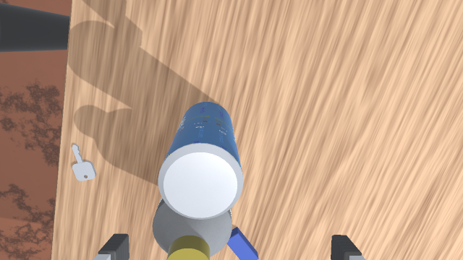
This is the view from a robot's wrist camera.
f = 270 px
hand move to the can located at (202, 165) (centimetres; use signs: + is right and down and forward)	(-1.7, -3.4, 3.1)
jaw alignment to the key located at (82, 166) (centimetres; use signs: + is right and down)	(-16.1, -0.1)
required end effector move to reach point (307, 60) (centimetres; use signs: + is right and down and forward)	(7.9, -11.3, 15.7)
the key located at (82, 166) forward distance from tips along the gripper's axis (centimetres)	16.2
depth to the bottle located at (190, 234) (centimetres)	19.6
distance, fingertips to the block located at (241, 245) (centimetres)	20.9
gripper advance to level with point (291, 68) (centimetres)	15.8
